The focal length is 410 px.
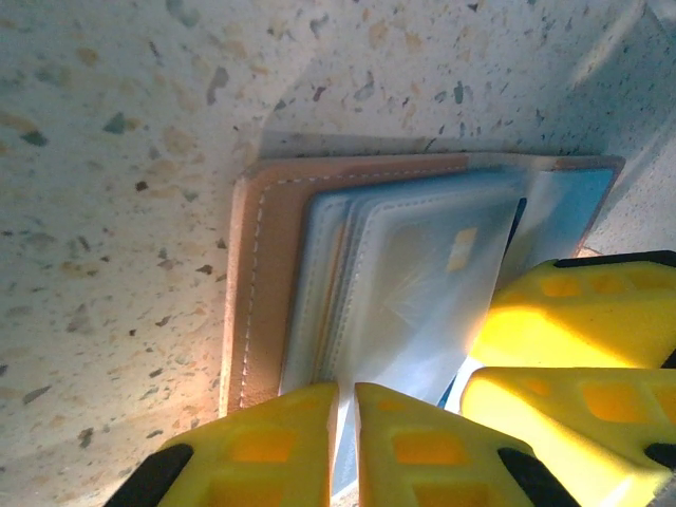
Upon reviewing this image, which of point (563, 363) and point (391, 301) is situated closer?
point (391, 301)

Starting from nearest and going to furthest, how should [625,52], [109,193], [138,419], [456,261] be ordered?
1. [109,193]
2. [138,419]
3. [456,261]
4. [625,52]

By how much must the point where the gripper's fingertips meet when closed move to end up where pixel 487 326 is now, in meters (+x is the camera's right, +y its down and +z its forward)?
(0.044, -0.012, 0.030)

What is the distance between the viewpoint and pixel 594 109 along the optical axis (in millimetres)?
135

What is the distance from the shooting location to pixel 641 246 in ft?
0.98

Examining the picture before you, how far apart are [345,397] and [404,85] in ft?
0.23

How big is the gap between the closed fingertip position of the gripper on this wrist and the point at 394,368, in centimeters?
1.8

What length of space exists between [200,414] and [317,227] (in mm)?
48

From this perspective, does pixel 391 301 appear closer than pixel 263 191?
No

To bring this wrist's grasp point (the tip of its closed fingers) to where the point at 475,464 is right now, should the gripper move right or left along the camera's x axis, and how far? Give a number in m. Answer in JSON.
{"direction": "right", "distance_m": 0.019}

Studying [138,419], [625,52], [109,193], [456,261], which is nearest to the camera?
[109,193]

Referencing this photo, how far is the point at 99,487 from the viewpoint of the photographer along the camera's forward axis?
7.7 centimetres

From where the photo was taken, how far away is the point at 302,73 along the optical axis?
0.206 ft

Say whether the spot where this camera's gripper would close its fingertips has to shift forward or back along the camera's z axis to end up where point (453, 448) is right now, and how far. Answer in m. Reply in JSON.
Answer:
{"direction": "back", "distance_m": 0.027}

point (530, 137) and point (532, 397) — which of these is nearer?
point (532, 397)

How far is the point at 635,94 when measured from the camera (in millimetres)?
151

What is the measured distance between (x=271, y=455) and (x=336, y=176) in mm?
49

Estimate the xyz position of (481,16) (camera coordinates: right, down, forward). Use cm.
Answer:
(2.9, -4.7, 8.1)

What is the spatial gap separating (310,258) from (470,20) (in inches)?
2.21

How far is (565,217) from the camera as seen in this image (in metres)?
0.15

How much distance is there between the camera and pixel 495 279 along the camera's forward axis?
0.389ft

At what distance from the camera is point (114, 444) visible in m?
0.07

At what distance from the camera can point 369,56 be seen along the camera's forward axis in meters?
0.07

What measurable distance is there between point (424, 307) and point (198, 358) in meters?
0.05

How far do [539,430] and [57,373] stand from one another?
0.294 ft

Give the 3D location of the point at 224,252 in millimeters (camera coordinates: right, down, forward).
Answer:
(-19, 0, 70)

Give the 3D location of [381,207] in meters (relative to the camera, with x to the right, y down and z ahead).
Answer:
(0.008, -0.008, 0.076)
